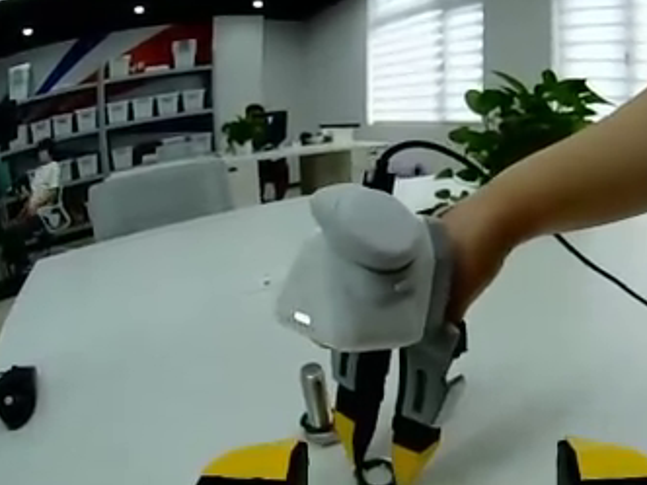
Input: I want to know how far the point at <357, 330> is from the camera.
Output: 0.18 m
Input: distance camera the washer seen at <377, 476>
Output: 0.26 m
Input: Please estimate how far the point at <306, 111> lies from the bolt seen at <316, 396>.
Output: 5.53 m
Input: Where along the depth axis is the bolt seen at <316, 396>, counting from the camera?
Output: 0.29 m
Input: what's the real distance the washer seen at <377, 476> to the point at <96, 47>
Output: 5.39 m
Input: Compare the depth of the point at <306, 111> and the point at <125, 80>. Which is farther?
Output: The point at <306, 111>
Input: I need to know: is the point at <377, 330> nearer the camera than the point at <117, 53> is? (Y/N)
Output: Y
